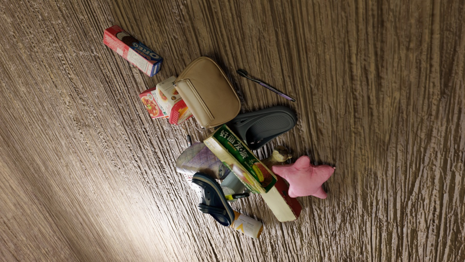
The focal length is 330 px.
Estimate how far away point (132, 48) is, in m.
1.072
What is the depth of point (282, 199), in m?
1.091
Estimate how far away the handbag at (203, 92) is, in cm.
98.5
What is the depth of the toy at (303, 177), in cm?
101.6
